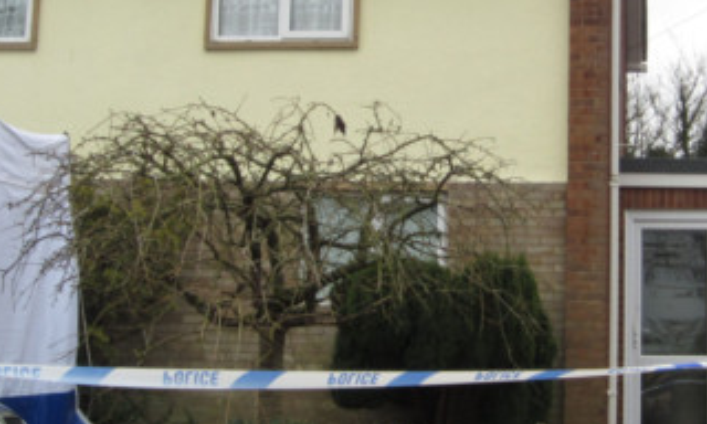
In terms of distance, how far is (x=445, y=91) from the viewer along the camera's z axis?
12.5m

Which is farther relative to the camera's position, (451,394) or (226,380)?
(451,394)

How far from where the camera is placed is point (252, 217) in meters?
9.13

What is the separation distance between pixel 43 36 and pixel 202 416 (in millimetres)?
3985

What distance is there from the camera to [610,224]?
12013 mm

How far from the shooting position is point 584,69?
477 inches

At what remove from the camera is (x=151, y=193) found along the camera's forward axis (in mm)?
8992

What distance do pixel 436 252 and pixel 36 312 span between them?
10.3 feet

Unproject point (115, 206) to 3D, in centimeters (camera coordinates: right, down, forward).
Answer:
(-151, -4, 898)

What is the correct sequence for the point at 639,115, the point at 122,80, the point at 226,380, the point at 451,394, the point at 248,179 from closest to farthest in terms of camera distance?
the point at 226,380
the point at 248,179
the point at 451,394
the point at 122,80
the point at 639,115

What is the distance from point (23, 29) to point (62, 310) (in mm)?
3664

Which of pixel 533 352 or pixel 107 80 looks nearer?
pixel 533 352

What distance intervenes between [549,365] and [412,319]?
1211 mm

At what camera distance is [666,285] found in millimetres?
12501

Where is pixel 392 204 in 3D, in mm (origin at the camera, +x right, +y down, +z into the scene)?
(261, -52, 9322)

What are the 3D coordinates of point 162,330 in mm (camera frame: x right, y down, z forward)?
(-1714, 1060, 12764)

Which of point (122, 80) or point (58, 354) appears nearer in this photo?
point (58, 354)

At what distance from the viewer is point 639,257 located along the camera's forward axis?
1246 cm

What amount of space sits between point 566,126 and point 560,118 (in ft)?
0.35

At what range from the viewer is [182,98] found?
42.8 ft

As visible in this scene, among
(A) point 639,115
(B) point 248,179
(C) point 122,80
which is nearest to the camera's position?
(B) point 248,179

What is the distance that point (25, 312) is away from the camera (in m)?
10.8

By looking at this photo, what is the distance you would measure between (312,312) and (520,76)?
12.4ft
